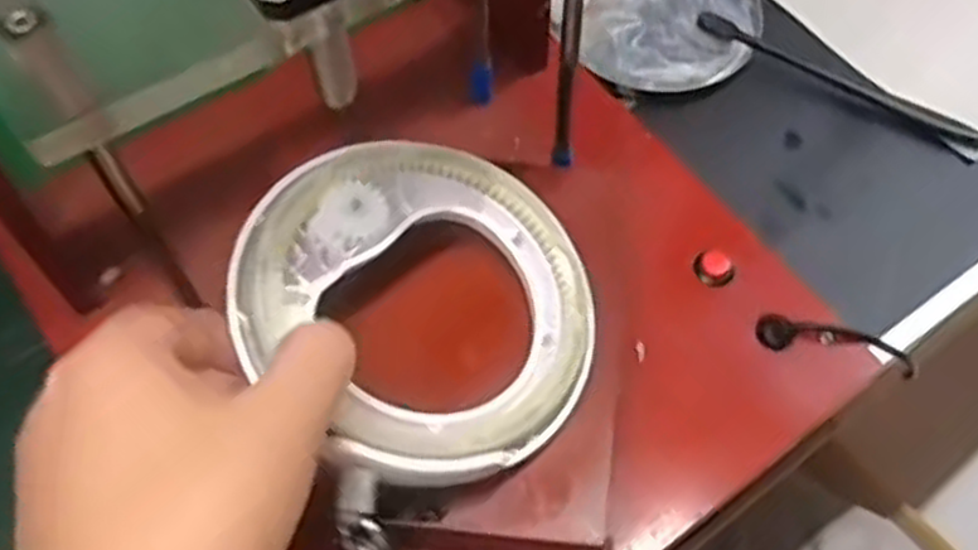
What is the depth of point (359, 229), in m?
0.34
